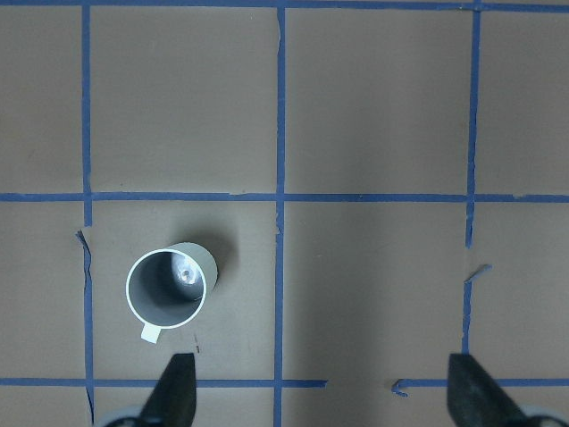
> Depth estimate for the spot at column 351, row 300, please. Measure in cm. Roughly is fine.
It's about 53 cm away.
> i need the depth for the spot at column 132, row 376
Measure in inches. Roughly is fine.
21 in or so.
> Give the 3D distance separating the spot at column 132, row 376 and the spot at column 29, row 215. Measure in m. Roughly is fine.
Somewhere around 0.24 m.
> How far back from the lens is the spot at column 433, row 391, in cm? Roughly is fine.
Approximately 53 cm.
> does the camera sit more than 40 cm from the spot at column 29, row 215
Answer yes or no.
Yes
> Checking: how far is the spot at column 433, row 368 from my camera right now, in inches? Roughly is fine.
Estimated at 21 in.
